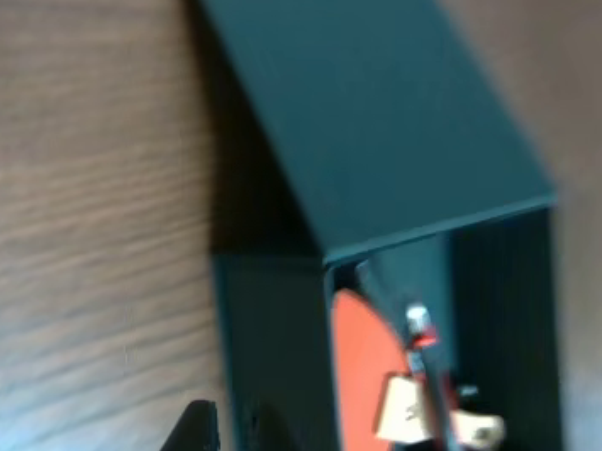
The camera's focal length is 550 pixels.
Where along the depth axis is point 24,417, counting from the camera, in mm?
210 mm
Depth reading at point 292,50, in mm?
262 mm
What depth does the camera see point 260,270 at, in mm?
244 mm
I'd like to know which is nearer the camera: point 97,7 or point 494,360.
Point 97,7
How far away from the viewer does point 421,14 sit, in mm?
356 mm
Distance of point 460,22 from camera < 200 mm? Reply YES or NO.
NO
